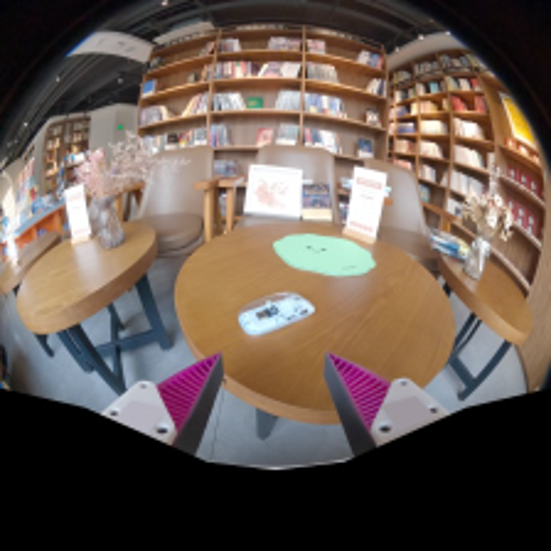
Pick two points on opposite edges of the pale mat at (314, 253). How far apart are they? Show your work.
Real size ≈ 23.9 cm
Edges: (275, 250), (371, 259)
Size in the image = √((371 − 275)² + (259 − 250)²) = 96 px
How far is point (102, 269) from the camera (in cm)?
38.9
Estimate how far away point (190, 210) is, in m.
1.146
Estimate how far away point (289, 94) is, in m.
1.473
